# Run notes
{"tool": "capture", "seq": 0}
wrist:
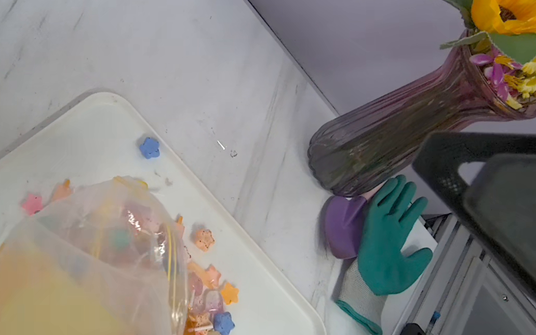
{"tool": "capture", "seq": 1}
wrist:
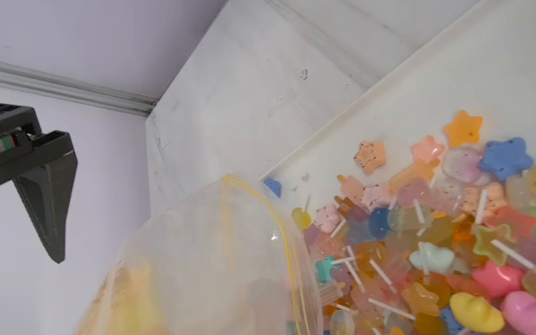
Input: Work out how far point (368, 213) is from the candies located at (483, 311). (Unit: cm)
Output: 9.7 cm
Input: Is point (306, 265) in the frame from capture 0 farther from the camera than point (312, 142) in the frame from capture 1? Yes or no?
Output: Yes
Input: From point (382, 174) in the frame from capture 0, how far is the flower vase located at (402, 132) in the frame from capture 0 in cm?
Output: 6.5 cm
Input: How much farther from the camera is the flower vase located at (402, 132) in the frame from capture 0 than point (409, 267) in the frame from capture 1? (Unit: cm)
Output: 18.0 cm
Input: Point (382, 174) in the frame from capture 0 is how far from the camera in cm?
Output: 49.0 cm
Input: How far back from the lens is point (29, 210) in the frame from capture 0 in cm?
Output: 28.7 cm
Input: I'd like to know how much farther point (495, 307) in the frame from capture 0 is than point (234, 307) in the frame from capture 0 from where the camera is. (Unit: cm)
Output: 24.7 cm
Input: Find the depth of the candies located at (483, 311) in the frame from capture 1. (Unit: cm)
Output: 21.8 cm
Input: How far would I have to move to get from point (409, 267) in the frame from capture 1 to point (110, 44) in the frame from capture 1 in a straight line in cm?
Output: 58.9 cm
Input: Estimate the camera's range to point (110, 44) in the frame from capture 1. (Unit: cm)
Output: 61.5 cm
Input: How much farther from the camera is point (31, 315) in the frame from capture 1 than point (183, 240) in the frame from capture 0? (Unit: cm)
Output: 9.4 cm
